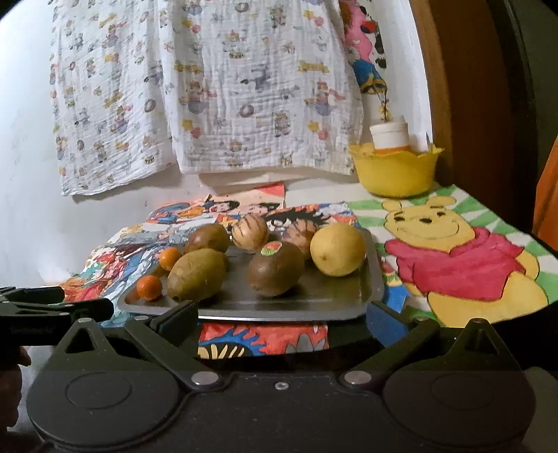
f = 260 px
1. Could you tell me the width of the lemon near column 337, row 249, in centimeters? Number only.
5.8
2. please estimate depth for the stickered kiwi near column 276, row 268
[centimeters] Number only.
23.9
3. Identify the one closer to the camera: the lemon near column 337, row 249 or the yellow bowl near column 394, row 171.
lemon
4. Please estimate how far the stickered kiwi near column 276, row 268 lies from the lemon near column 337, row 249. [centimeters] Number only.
6.2
